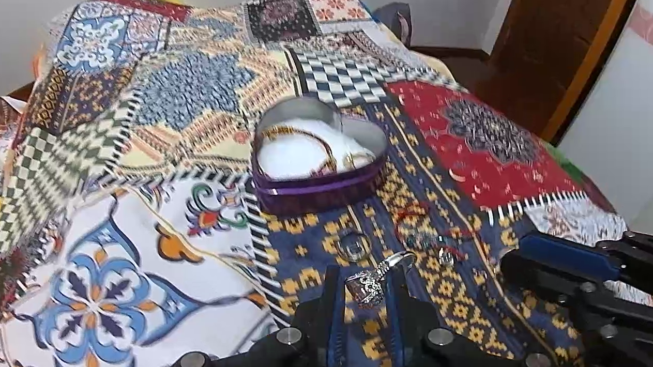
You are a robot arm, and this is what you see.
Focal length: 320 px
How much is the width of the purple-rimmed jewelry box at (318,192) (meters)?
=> 0.096 m.
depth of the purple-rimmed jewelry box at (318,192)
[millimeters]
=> 201 mm.
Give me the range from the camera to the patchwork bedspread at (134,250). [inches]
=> 5.5 in.
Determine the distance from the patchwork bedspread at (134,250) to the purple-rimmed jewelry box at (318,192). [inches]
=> 4.7 in.
